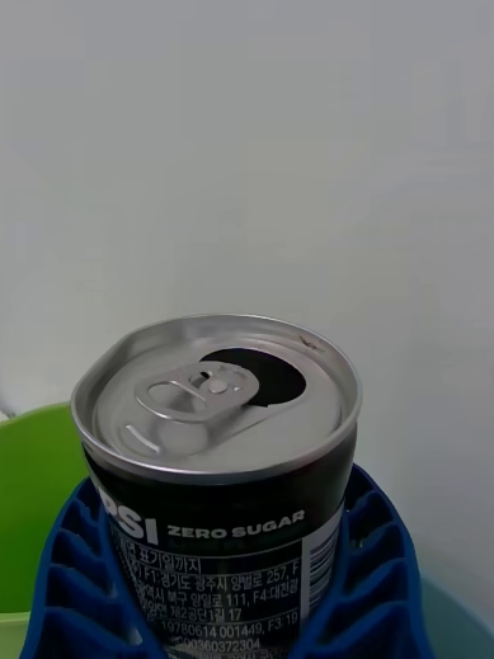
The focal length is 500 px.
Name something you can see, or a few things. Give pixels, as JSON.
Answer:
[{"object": "aluminum can", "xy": [219, 457]}]

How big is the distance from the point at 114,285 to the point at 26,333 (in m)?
0.245

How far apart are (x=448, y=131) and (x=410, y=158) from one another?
0.016 meters

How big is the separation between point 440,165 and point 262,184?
0.083 metres

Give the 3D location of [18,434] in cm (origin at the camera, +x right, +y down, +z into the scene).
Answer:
(-15.4, 7.1, 33.1)

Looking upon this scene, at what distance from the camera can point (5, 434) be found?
32.5cm

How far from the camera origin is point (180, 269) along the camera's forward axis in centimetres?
29.6

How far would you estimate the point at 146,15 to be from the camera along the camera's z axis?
0.801ft

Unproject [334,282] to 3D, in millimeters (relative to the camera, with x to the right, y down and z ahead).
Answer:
(38, -21, 220)

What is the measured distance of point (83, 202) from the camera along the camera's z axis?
35.5cm

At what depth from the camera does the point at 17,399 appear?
66.1cm

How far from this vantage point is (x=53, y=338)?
0.489 meters

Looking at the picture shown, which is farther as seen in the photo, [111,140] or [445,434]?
[111,140]

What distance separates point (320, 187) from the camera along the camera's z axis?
0.680 ft

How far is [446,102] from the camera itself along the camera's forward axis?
16.3cm

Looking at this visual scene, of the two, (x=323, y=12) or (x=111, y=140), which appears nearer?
(x=323, y=12)

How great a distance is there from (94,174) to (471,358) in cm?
26.1
